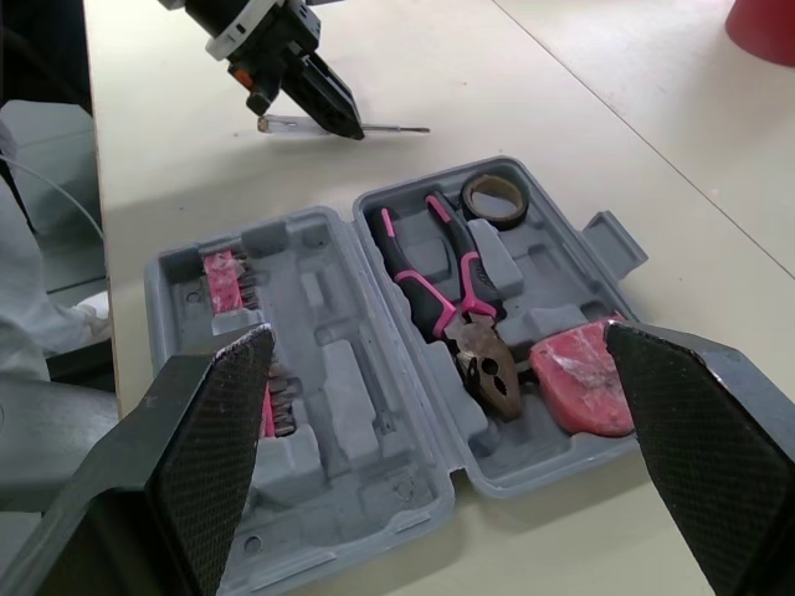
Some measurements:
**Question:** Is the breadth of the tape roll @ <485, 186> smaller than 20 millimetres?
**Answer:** No

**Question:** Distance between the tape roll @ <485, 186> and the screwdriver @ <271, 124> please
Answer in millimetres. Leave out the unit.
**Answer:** 175

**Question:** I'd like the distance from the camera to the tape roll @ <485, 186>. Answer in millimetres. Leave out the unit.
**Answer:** 327

